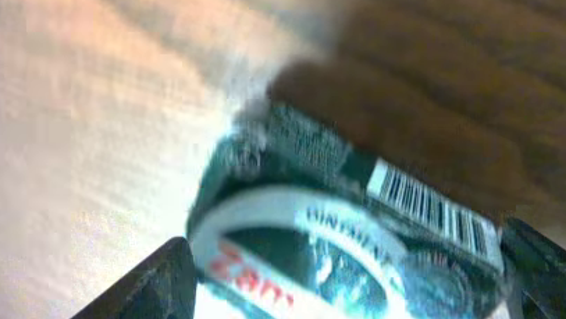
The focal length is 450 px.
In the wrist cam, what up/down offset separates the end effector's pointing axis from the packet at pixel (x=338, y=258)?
up by 1.0cm
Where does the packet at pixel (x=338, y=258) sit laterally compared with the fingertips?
right by 0.1cm
